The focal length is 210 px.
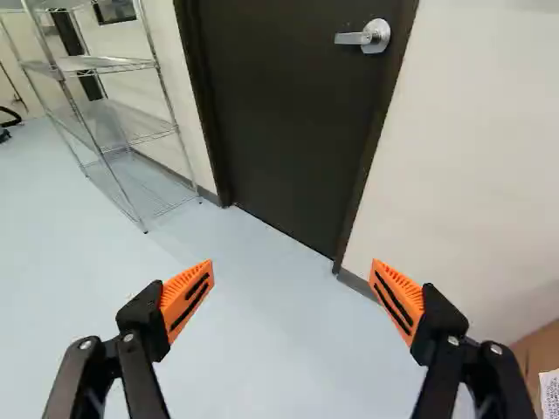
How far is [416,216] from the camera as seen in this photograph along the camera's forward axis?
689mm

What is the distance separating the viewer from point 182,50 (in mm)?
885

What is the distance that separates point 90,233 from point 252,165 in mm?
1165

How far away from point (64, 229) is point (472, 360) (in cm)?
202.1

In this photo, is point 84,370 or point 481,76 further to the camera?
point 481,76

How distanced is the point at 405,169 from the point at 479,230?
0.883 feet

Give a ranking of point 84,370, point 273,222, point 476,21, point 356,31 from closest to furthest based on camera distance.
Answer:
point 84,370, point 476,21, point 356,31, point 273,222

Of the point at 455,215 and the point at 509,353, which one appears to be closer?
the point at 509,353

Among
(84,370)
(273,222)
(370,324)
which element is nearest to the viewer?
(84,370)

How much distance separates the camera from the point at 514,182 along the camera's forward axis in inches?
19.24

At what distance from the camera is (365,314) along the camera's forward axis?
0.968 metres

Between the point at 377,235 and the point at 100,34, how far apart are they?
6.288ft

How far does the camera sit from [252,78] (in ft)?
2.902

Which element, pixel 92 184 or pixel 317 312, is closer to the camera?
pixel 317 312

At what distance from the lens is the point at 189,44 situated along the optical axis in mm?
863

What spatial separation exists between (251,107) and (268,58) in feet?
0.748

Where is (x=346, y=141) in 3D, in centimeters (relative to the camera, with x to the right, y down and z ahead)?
(22.4, -28.8, 77.2)

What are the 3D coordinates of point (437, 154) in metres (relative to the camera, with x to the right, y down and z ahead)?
(0.416, -0.177, 0.564)

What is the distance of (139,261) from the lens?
117.6 centimetres

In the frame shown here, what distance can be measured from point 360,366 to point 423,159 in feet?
2.628

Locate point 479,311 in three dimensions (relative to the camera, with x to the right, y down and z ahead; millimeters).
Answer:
(682, 325, 711)

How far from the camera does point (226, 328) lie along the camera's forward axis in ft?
3.000

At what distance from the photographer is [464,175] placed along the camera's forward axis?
54.7cm
